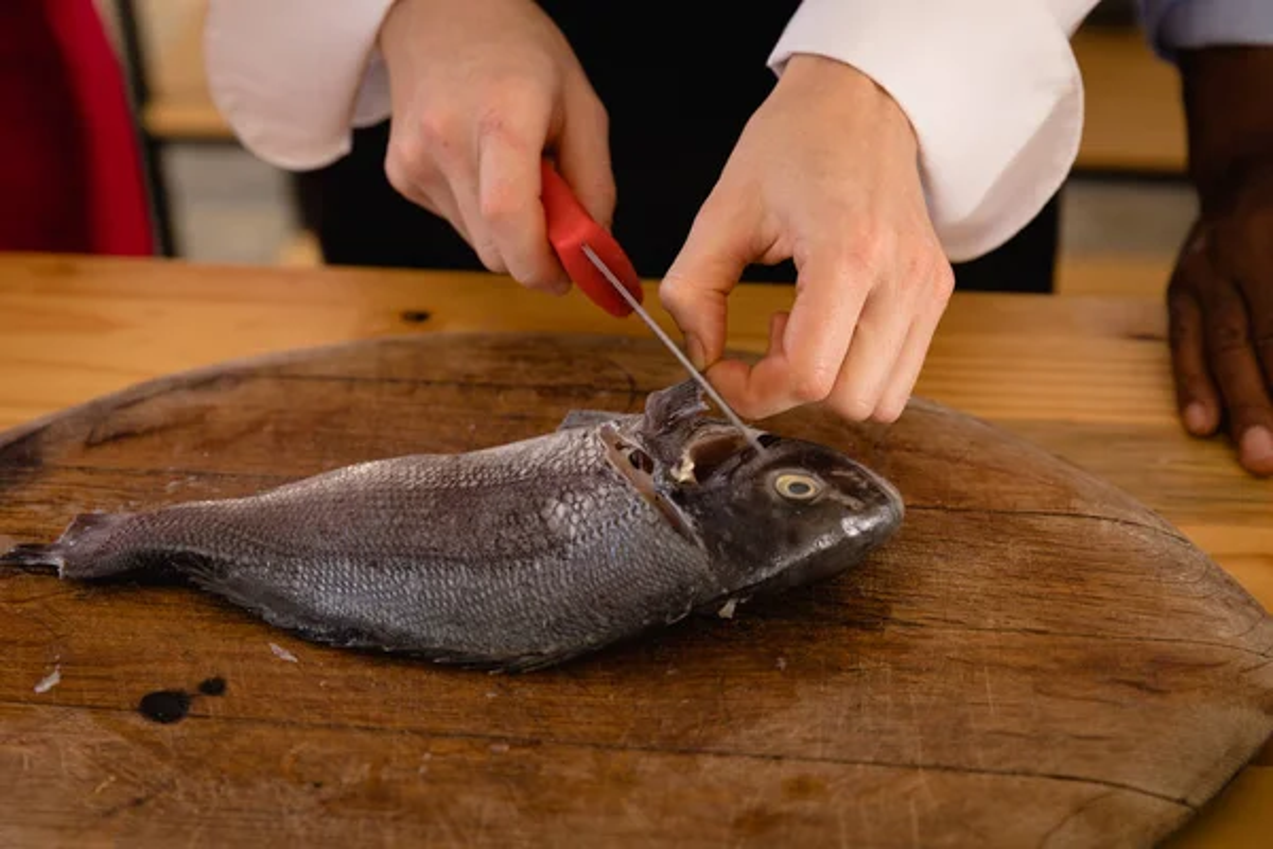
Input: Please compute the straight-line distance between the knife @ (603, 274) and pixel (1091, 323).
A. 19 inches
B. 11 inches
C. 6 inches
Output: B
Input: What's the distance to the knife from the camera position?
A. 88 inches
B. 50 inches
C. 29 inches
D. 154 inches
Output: C
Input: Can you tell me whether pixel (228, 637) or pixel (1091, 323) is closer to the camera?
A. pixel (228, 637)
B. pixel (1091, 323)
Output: A
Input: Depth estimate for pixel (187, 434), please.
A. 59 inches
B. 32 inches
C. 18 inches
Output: B
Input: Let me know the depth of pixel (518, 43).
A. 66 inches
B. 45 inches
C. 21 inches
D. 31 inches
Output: D
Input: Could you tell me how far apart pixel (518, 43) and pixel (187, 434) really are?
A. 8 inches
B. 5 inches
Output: A
